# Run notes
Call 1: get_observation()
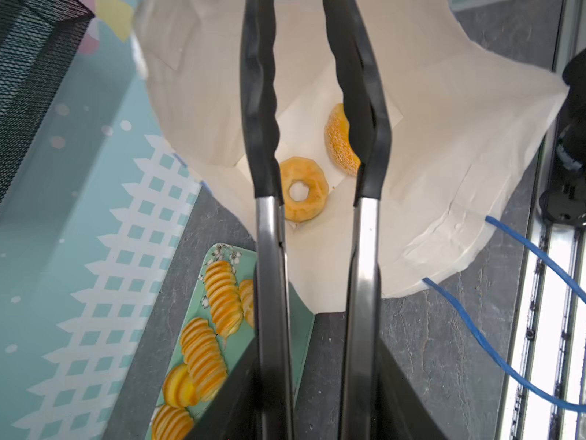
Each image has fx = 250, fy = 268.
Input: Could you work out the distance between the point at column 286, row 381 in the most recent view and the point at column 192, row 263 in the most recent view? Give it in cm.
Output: 61.2
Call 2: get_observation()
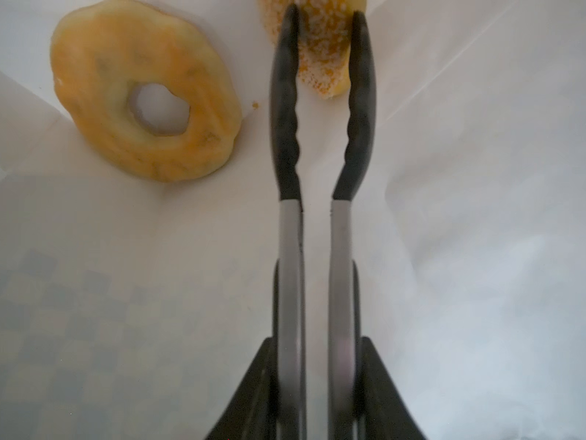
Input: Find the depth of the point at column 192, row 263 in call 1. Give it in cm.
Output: 63.4
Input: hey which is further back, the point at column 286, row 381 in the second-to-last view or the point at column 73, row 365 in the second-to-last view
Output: point at column 73, row 365 in the second-to-last view
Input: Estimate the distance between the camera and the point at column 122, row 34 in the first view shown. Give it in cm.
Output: 55.4
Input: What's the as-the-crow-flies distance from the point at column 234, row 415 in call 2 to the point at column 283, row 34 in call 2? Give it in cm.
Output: 11.9
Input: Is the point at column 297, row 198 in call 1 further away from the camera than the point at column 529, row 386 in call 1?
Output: Yes
